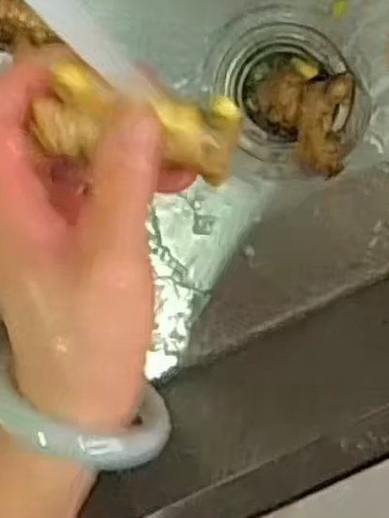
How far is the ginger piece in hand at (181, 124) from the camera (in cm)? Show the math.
Edge pixels: (33, 101), (232, 152)
Actual size ≈ 7.5 cm
Size in the image = √((232 - 33)² + (152 - 101)²) = 205 px
Focal length ≈ 730 px
Distance from the camera = focal length · actual size / size in the image = 730 · 7.5 / 205 = 26.7 cm
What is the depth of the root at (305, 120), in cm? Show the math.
Edge pixels: (304, 72), (305, 171)
Actual size ≈ 8.1 cm
Size in the image = √((305 - 304)² + (171 - 72)²) = 99 px
Distance from the camera = focal length · actual size / size in the image = 730 · 8.1 / 99 = 59.7 cm
